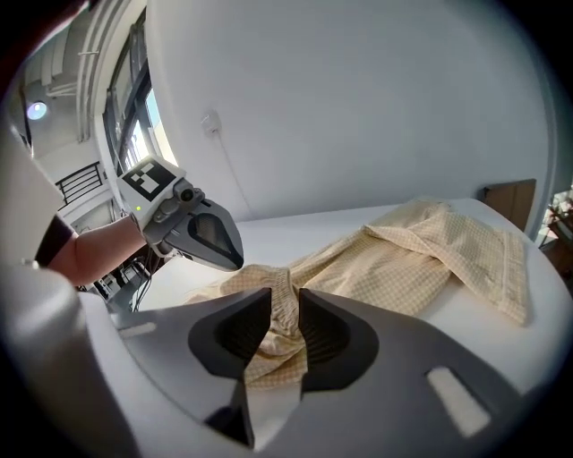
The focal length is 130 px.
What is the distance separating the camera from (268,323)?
95 mm

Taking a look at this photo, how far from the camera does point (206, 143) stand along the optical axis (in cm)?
54.6

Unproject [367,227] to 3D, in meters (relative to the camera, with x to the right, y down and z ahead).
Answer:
(0.162, 0.006, 0.249)

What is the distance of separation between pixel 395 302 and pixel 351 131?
0.458 meters

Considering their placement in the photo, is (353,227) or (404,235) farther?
(353,227)

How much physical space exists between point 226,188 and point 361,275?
0.678 m

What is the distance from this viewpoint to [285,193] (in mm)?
541

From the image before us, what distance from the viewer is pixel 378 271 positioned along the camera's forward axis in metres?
0.169

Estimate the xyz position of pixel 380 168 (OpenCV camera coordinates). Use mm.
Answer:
(311, -186, 376)

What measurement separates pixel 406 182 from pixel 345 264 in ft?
1.355

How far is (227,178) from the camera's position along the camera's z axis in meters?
0.610

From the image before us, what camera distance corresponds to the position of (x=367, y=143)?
0.355 meters

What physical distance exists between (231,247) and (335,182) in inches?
16.11

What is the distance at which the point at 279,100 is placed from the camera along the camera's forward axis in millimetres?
371

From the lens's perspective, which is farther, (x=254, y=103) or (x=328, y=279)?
(x=254, y=103)

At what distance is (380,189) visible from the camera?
404mm

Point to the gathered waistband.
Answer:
[285,289]
